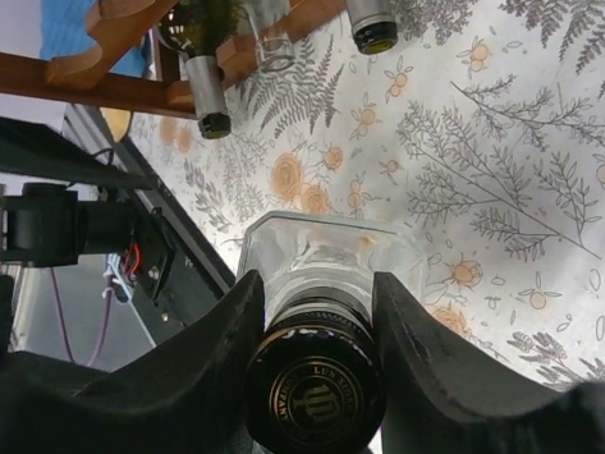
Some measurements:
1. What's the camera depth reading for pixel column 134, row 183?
25.1 cm
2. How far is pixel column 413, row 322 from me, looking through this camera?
10.4 cm
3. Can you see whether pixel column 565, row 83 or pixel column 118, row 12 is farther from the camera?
pixel column 118, row 12
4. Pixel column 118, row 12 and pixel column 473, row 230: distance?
27.8 cm
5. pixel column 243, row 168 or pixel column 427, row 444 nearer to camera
pixel column 427, row 444
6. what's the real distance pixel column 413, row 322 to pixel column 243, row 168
41.9 cm
